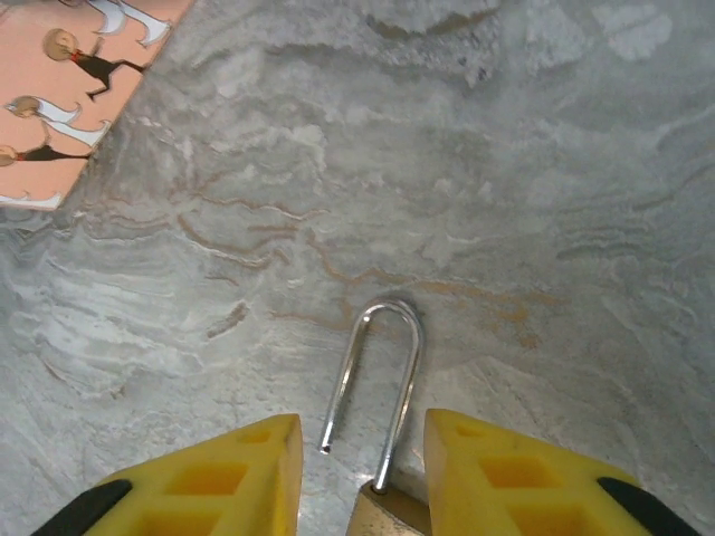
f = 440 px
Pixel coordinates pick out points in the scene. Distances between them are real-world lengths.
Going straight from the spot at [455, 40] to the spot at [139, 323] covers 16.7 cm.
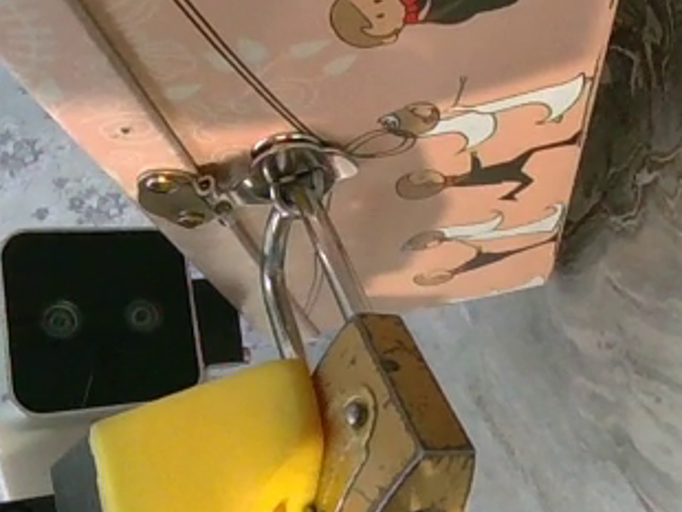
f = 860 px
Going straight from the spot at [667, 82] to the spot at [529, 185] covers 3.6 cm.
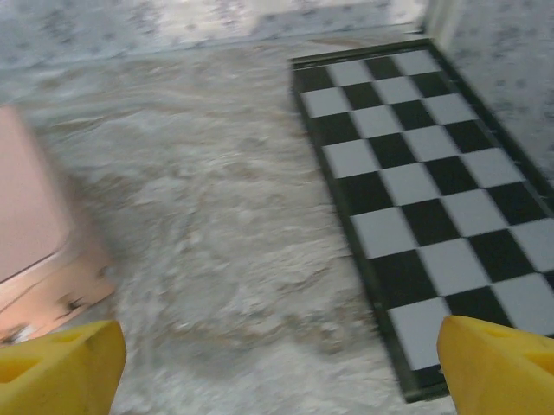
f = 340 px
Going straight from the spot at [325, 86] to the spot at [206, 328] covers 27.3 cm.
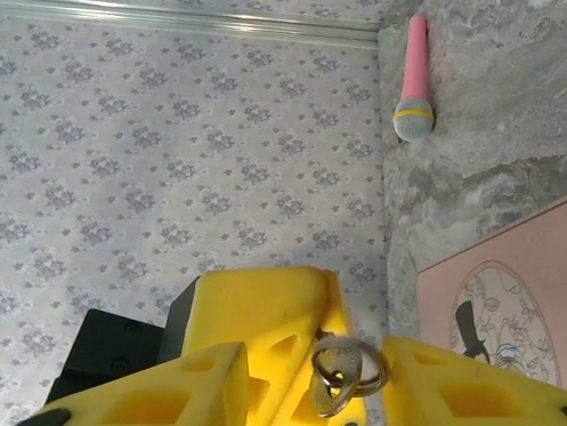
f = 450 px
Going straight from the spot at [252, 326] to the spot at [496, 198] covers 37.9 cm.
